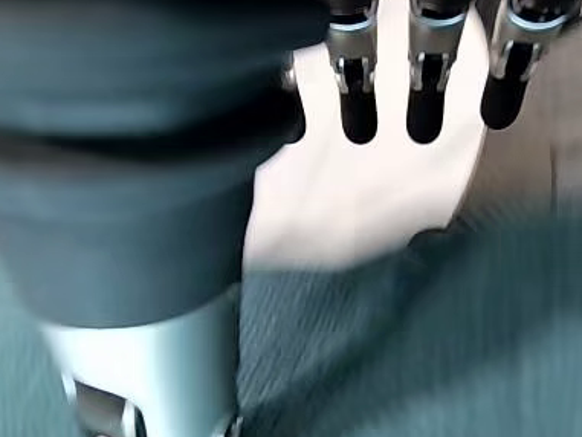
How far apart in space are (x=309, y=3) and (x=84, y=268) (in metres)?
0.046

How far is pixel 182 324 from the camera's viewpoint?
77 millimetres

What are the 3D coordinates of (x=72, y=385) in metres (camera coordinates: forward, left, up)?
(0.084, 0.036, -0.028)

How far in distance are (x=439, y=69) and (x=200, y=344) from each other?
5.48 inches

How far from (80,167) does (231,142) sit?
0.017 meters

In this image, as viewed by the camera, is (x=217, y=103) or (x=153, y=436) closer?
(x=217, y=103)

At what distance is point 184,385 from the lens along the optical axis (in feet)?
0.274

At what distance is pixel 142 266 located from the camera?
0.070m

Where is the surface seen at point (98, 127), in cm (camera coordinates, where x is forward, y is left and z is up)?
(5.7, 2.1, 1.0)

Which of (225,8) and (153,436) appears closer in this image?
(225,8)

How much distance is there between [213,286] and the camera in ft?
0.252

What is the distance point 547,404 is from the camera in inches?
3.48

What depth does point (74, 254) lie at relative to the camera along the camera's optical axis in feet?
0.221

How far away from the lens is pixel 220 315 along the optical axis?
0.081 m

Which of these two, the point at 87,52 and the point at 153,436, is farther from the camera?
the point at 153,436

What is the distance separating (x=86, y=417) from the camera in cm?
8.5

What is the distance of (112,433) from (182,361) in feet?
0.061

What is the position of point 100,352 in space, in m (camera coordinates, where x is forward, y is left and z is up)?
(0.076, 0.029, -0.021)

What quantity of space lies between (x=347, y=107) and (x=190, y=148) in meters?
0.143

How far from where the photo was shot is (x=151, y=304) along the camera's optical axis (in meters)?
0.074
